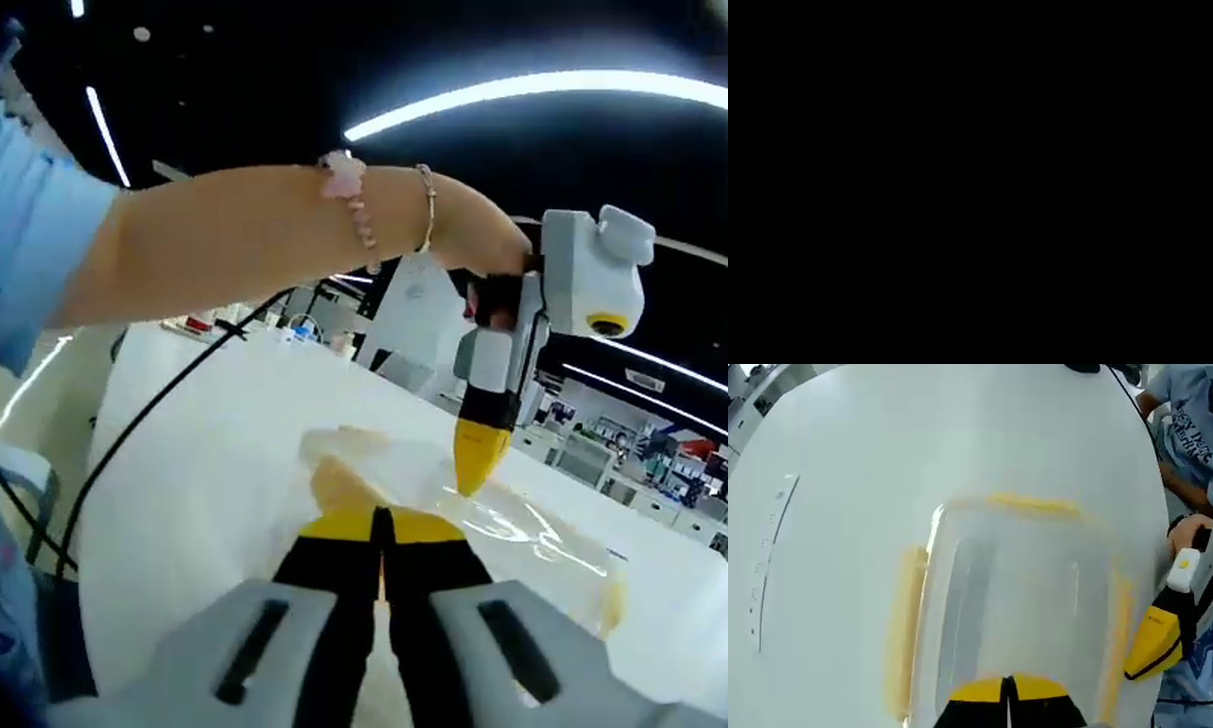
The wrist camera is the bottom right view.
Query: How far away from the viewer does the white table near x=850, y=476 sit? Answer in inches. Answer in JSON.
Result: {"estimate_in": 10}
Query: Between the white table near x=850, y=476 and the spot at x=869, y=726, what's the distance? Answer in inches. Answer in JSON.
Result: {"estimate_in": 12}
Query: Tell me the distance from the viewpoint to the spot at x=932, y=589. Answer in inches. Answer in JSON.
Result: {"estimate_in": 8}
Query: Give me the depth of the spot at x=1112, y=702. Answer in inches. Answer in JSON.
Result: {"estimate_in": 6}
